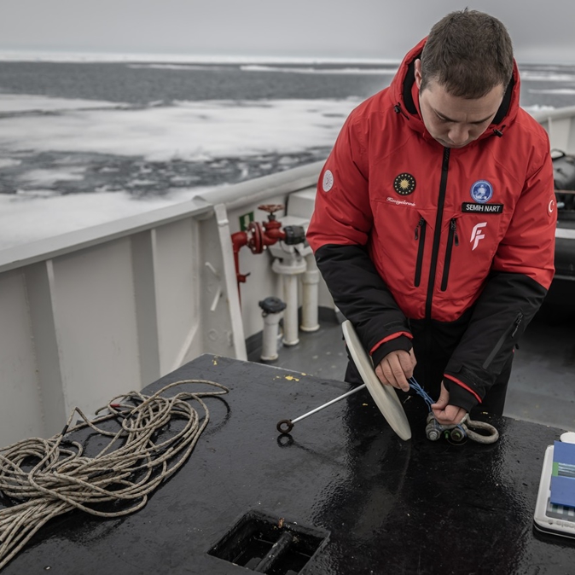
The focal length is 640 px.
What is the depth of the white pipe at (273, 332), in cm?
329.9
